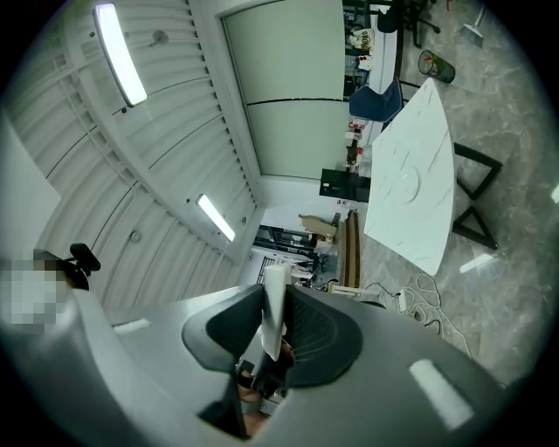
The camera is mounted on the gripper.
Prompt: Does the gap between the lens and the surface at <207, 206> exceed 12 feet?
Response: no

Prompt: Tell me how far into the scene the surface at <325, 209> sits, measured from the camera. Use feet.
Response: 13.1 feet

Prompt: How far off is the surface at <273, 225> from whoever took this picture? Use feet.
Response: 18.9 feet

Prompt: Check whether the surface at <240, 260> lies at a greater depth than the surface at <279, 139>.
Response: yes

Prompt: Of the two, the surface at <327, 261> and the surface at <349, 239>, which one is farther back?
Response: the surface at <327, 261>

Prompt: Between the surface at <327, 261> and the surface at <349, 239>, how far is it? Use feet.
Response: 6.9 feet

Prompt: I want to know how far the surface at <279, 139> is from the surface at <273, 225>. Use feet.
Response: 12.0 feet

